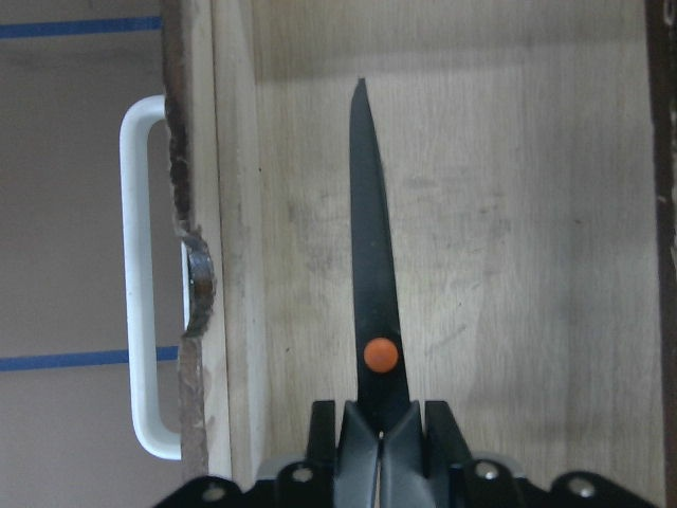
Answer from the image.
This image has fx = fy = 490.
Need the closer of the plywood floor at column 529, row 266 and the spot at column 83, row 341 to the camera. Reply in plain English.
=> It looks like the plywood floor at column 529, row 266 is nearer.
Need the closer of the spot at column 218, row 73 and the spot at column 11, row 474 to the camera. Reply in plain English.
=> It looks like the spot at column 218, row 73 is nearer.
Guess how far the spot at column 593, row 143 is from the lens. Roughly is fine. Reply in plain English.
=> It's 24 cm away.
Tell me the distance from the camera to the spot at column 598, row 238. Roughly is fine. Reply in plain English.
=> I'd say 25 cm.
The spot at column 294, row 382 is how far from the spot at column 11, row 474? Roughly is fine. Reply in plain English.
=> Straight line: 27 cm.
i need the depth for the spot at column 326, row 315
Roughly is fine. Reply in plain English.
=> I'd say 26 cm.
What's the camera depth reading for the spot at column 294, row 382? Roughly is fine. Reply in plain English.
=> Roughly 26 cm from the viewpoint.
